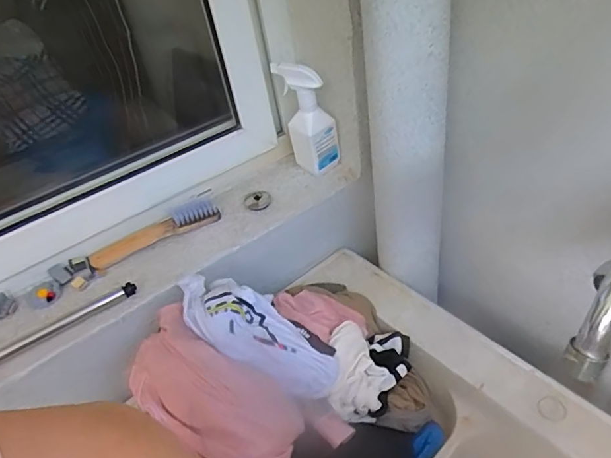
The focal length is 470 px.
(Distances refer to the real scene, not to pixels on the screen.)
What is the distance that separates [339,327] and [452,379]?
0.188 metres

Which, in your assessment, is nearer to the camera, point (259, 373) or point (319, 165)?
point (259, 373)

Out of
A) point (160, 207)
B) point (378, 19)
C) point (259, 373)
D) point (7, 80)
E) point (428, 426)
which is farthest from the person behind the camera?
point (7, 80)

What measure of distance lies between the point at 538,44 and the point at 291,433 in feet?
1.808

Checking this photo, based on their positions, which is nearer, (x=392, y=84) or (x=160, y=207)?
(x=392, y=84)

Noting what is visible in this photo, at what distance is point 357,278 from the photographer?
2.739 ft

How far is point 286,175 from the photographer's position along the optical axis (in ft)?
2.842

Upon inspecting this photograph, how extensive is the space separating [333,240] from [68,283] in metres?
0.428

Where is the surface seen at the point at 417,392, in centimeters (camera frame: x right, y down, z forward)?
(17.3, 25.3, 71.9)

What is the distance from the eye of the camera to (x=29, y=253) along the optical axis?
68.0 centimetres

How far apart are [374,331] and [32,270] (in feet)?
1.688

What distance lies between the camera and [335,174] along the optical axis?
84.0cm

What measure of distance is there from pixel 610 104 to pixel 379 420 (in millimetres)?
512

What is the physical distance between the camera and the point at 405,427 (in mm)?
678

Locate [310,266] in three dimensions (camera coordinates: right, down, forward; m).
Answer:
(0.011, 0.068, 0.867)

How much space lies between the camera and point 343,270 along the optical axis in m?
0.856

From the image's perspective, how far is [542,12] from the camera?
52.0 centimetres

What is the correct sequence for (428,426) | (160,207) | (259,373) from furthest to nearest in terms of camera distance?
(160,207) > (428,426) > (259,373)

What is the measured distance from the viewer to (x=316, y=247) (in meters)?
0.852

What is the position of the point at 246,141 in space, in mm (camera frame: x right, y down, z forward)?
(-101, -150, 816)

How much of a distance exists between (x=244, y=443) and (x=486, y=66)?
56.0 centimetres

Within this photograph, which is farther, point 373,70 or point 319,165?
point 319,165

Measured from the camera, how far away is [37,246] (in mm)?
682
